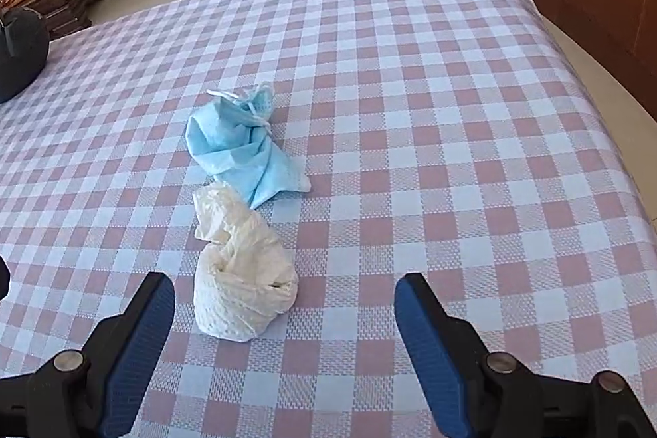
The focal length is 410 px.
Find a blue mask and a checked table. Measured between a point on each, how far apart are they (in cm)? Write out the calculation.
Blue mask: at (242, 147), depth ≈ 19.7 cm
Checked table: at (445, 127), depth ≈ 20.7 cm
Gap in the image plane ≈ 10.8 cm
Depth gap = 20.7 − 19.7 = 1.0 cm
Distance = √(gap in the image plane² + depth gap²) = √(10.8² + 1.0²) = 10.8 cm
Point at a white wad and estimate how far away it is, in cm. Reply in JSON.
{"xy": [242, 280], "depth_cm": 14.7}
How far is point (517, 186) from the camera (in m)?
0.170
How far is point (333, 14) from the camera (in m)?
0.323
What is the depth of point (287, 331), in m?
0.157
